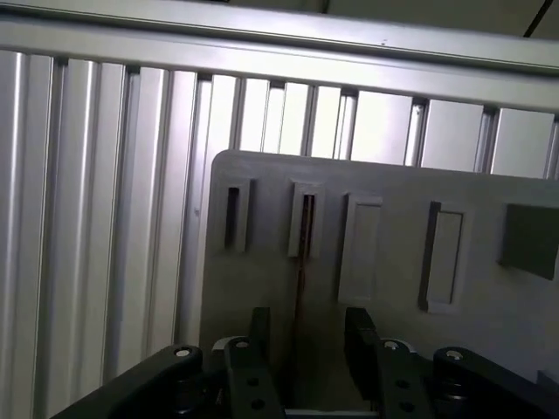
the surface at <536, 201> camera range (cm): 18.4
the surface at <135, 285> depth estimate (cm): 19.6
the surface at <335, 403> distance from viewpoint (cm): 19.2
range the surface at <335, 403> to the surface at <1, 341> (cm): 19.6
depth at the surface at <1, 341> (cm): 19.9
the surface at <277, 71> z-depth (cm): 18.6
measured depth of the surface at <517, 341> (cm): 19.0
depth reading for the surface at <515, 367> (cm): 19.1
